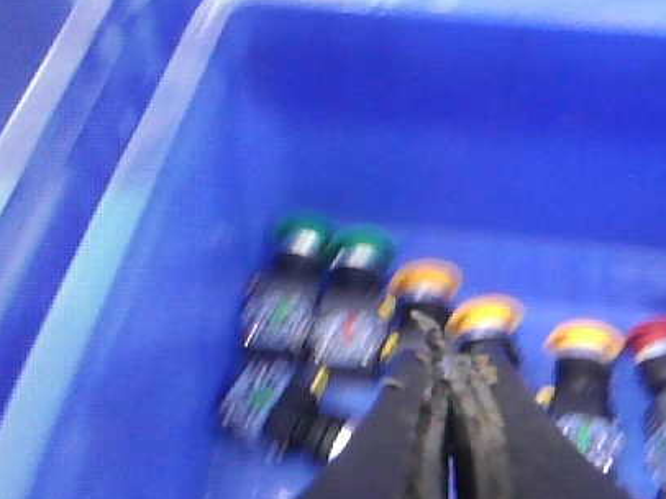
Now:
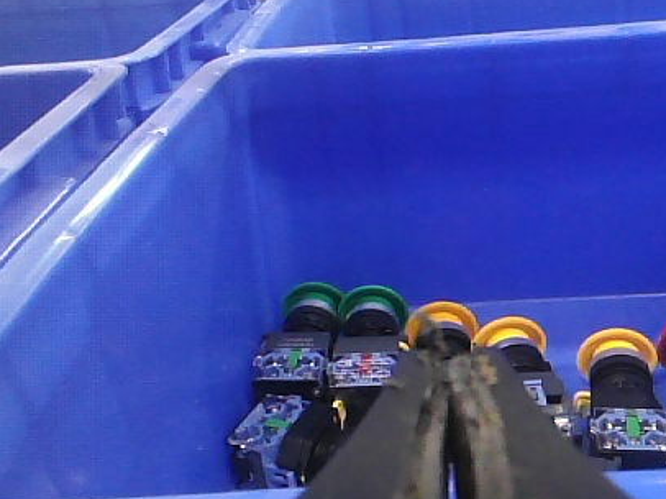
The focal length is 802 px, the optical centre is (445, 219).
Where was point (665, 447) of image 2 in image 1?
[607, 464]
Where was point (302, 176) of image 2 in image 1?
[299, 114]
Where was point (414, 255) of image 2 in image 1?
[406, 192]
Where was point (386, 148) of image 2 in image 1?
[390, 102]
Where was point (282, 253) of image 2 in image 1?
[274, 181]
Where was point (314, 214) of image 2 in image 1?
[308, 146]
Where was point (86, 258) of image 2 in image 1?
[86, 372]
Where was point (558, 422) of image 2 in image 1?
hidden
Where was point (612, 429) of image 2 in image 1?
hidden
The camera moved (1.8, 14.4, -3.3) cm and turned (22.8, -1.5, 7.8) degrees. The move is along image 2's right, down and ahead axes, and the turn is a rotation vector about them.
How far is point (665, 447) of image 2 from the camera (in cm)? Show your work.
In image 1: (607, 464)
Lens distortion: small
With the camera's turn undone = (607, 464) rotated by (-22.8, 1.5, -7.8) degrees = (735, 854)
Parallax in y = 854 − 447 = 407 px
Pixels from centre = 854 − 219 = 635 px
Depth = (focal length × move down − pixels from centre × move ahead) ÷ parallax = (802 × 14.4 − 635 × (-3.3)) ÷ 407 = (11548.8 − (-2095.5)) ÷ 407 = 13644.3 ÷ 407 = 33.5 cm
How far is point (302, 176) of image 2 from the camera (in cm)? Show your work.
In image 1: (299, 114)
Lens distortion: small
With the camera's turn undone = (299, 114) rotated by (-22.8, 1.5, -7.8) degrees = (326, 458)
Parallax in y = 458 − 176 = 282 px
Pixels from centre = 458 − 219 = 239 px
Depth = (focal length × move down − pixels from centre × move ahead) ÷ parallax = (802 × 14.4 − 239 × (-3.3)) ÷ 282 = (11548.8 − (-788.7)) ÷ 282 = 12337.5 ÷ 282 = 43.8 cm
